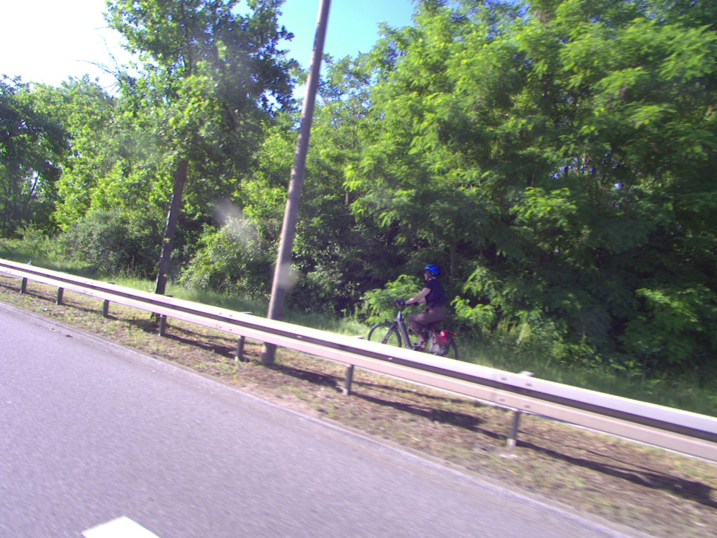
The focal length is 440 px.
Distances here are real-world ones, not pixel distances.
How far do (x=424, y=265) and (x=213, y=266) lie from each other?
8.98m

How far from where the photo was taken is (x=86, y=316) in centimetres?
865

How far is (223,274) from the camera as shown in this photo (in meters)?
16.4

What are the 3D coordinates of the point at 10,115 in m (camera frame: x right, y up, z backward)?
(-11.93, 5.05, -14.72)

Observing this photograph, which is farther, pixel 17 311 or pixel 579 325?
pixel 579 325

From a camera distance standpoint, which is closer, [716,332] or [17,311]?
[17,311]

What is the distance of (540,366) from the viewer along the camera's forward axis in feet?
29.0

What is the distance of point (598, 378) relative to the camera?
329 inches

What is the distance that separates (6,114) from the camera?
14746mm

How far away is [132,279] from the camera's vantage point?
17.5m

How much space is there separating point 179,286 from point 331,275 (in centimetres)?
708

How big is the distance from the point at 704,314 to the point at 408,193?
7502 mm

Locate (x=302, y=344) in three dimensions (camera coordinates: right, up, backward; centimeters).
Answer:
(-71, -91, -546)

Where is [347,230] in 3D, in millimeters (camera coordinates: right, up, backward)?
(-340, 1128, -13523)

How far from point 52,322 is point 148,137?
152 inches

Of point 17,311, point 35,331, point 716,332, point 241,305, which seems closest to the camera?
point 35,331

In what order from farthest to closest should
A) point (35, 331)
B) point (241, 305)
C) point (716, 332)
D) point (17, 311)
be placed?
point (241, 305)
point (716, 332)
point (17, 311)
point (35, 331)

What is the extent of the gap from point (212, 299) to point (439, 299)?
919 cm

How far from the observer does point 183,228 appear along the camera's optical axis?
20.3 m

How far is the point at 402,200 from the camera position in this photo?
9.68 meters

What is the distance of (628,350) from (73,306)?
43.0 ft

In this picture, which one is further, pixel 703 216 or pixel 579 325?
pixel 579 325

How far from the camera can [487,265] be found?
1392 cm
